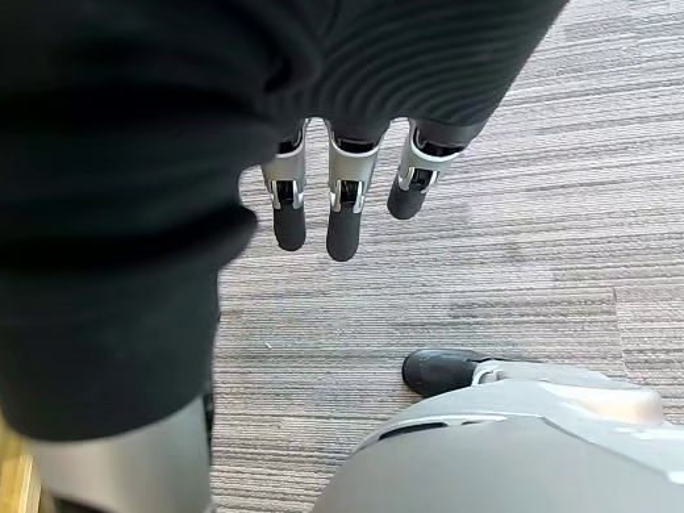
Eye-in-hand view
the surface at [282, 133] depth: 2.5 inches
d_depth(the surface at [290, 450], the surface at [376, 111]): 18.5 inches
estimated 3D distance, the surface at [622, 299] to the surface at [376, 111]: 22.0 inches
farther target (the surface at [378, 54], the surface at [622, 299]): the surface at [622, 299]
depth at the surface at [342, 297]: 23.0 inches
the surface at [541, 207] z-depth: 22.0 inches
